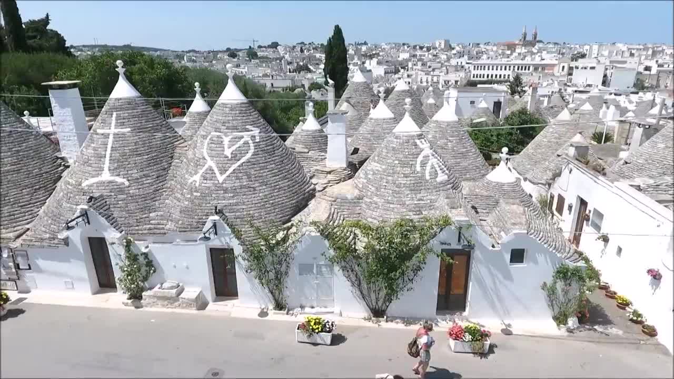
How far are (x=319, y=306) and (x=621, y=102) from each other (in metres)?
41.8

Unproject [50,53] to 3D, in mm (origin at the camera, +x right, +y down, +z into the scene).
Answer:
(-22944, -10850, 31766)

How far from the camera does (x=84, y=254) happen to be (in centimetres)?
1084

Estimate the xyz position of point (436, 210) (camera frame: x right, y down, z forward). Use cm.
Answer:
(267, 56, 1062)

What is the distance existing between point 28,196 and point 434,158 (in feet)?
39.4

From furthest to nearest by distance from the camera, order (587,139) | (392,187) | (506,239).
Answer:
(587,139)
(392,187)
(506,239)

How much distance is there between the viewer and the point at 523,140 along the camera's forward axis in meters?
28.0

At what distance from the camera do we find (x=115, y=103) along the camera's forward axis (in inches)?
454

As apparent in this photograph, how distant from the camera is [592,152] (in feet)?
51.5

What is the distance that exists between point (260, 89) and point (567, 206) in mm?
38470

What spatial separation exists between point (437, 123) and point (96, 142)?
11.6 metres

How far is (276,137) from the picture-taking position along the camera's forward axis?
11.8m

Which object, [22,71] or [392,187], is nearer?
[392,187]

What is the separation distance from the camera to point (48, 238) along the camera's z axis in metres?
10.6

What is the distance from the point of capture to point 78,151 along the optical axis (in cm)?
1303

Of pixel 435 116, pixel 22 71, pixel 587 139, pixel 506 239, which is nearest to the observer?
pixel 506 239

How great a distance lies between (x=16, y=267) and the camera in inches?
433

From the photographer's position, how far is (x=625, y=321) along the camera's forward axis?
10.5m

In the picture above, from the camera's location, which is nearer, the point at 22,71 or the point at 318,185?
the point at 318,185

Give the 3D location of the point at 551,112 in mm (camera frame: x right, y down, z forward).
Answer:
(18991, -6798, 35219)

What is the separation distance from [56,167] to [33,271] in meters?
3.40

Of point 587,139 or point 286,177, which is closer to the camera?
point 286,177

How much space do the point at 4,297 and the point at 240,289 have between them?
5.78m
